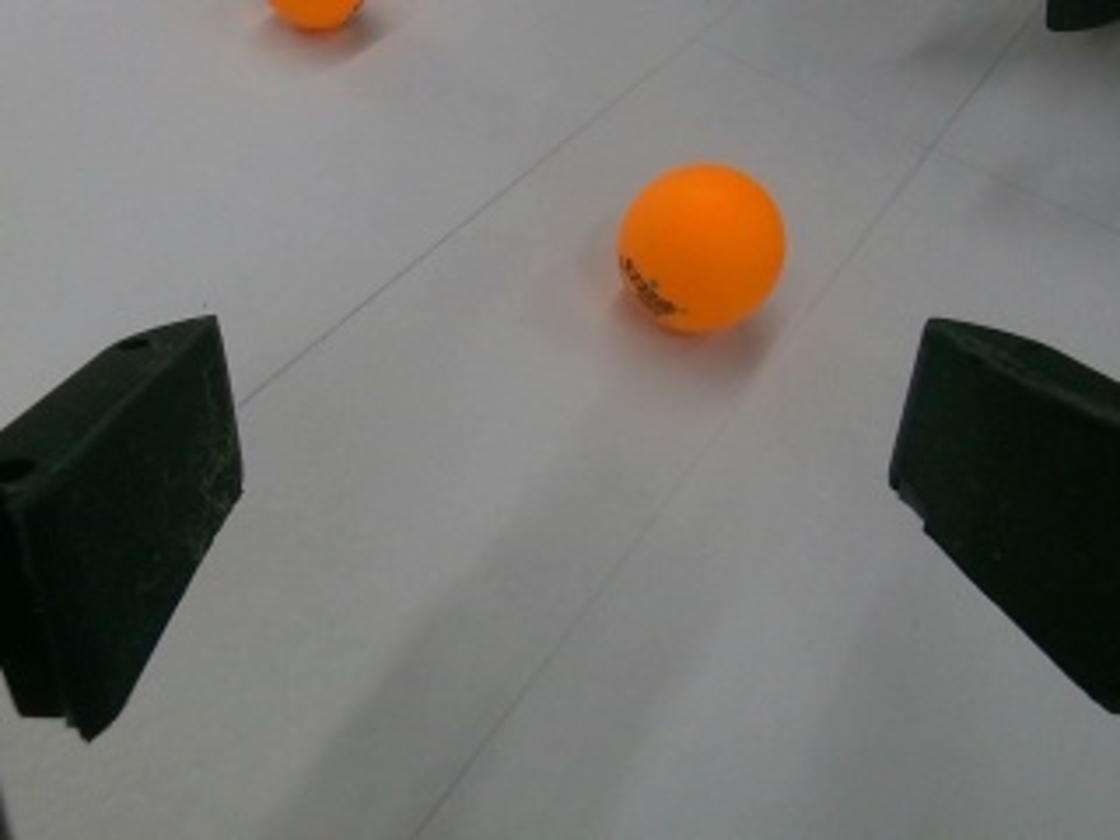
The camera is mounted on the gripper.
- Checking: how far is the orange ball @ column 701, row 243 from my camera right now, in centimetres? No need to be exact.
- Close to 17cm.
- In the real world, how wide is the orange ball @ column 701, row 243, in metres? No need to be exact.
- Close to 0.04m.
